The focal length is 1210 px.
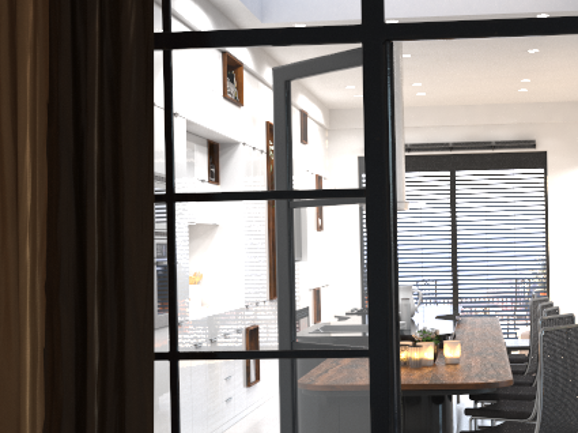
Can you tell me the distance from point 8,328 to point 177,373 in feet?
1.84

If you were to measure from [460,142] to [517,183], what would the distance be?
3.28 feet

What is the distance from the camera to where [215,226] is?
3.93m

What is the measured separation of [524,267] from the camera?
16449 mm

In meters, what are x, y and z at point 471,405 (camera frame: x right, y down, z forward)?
(1.65, 1.70, 10.78)

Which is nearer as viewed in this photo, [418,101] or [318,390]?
[318,390]

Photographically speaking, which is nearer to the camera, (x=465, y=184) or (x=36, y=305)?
(x=36, y=305)

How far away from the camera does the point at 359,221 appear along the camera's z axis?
386cm

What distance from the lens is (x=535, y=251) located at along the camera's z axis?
16.2m

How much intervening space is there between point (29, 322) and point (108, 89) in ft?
2.41

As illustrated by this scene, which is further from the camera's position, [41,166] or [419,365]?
[419,365]

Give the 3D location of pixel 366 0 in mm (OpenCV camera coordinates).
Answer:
(249, -689, 3863)

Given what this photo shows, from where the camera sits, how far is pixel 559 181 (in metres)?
16.0

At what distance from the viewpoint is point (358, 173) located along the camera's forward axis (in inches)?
152

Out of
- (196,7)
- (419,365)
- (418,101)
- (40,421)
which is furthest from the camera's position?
(418,101)

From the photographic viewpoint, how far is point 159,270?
3960 millimetres

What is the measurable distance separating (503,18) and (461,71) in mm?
9453

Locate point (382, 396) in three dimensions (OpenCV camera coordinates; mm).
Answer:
(300, 575, 3822)

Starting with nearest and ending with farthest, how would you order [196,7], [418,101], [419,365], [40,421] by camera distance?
[40,421], [196,7], [419,365], [418,101]

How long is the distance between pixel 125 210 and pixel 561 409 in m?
3.29

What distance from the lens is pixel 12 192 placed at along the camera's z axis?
3723 mm

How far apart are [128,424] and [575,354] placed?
330 centimetres

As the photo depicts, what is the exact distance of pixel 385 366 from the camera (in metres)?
3.82
